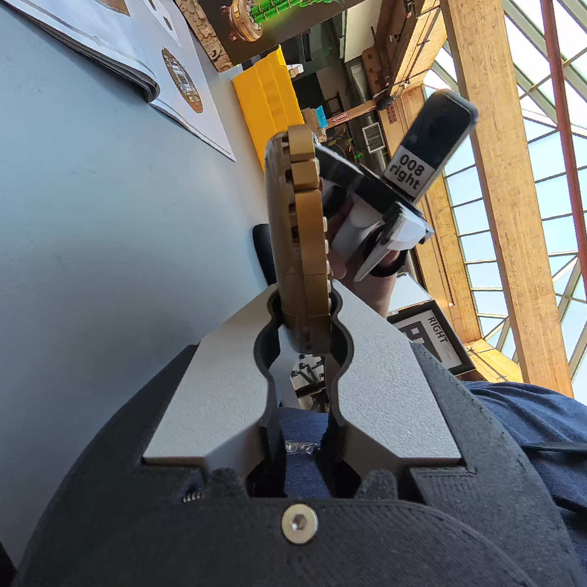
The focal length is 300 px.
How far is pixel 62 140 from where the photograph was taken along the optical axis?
0.480ft

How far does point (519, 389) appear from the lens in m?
0.342

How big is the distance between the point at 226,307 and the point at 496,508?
221 mm

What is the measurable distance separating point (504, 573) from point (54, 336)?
0.136 metres

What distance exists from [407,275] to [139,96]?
380.2cm

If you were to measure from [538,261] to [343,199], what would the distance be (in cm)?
513.8

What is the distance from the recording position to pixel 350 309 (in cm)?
11.0

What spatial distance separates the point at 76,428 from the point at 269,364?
69 millimetres

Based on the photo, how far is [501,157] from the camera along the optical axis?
3.980m

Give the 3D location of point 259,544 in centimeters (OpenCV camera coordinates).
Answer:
(-0.5, 4.0, 4.6)

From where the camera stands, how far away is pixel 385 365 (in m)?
0.084

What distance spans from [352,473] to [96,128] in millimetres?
259

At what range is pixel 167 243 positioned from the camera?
200mm

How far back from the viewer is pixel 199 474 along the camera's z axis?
0.201 feet

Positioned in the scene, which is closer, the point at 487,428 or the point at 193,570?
the point at 193,570

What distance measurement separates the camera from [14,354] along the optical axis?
9.6 cm

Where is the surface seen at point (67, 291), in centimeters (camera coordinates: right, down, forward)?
(-8.6, 0.0, 12.1)

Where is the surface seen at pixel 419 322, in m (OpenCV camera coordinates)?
(0.395, 0.096, 0.917)

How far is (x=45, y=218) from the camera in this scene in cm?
12.3
